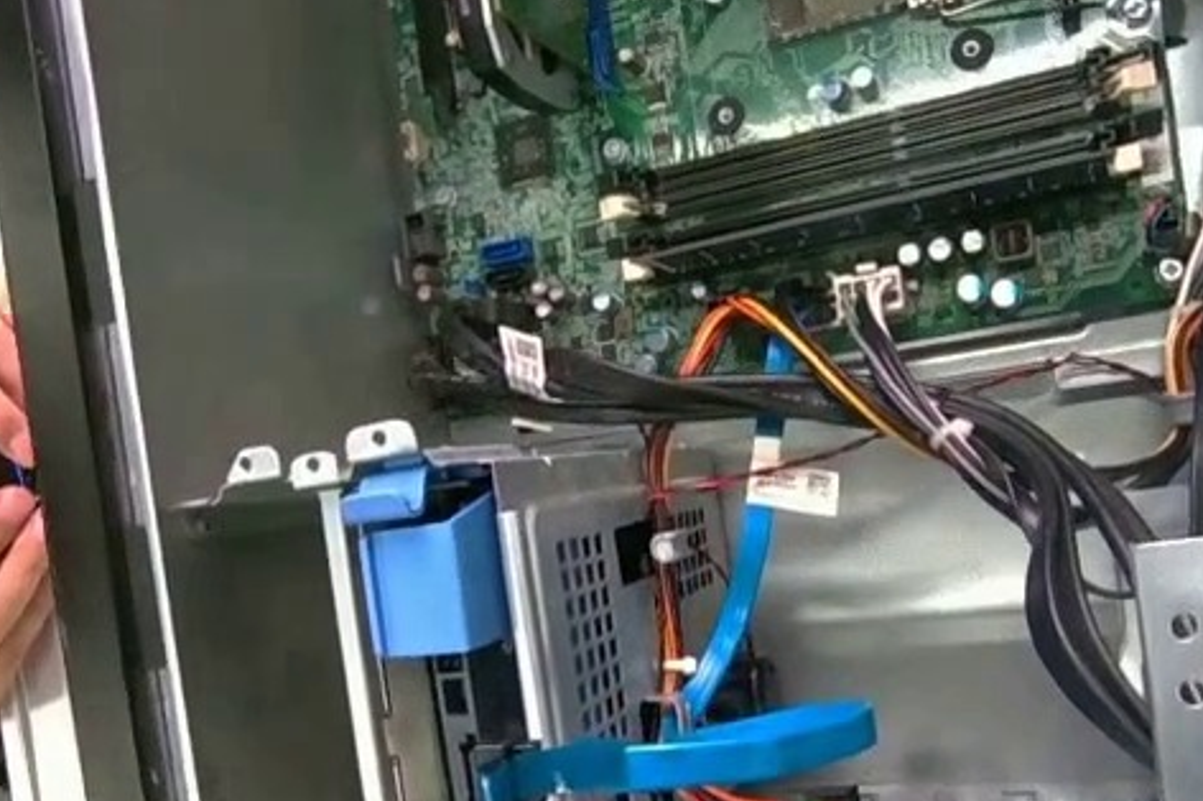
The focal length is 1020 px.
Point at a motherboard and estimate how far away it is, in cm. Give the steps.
Position in the image: (788, 82)
Edge pixels: (406, 118), (1168, 118)
Span in pixels = 1168 − 406 = 762 px
Real span ≈ 24.8 cm
Depth = focal length × real span ÷ span in pixels = 1020 × 24.8 ÷ 762 = 33.2 cm
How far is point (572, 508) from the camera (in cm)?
23.9
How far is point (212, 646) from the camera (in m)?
0.240
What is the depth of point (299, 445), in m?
0.290
